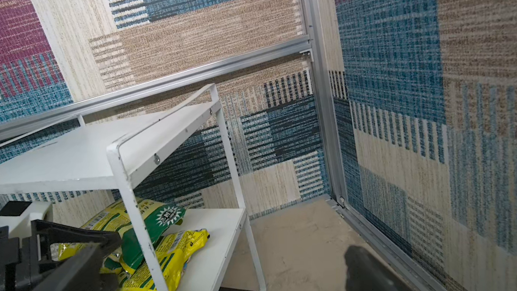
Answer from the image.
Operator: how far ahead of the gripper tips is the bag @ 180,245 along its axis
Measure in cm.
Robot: 15.8 cm.
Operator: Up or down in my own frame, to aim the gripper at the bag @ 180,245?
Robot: Down.
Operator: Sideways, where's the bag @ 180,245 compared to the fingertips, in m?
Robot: Left: 0.056 m.
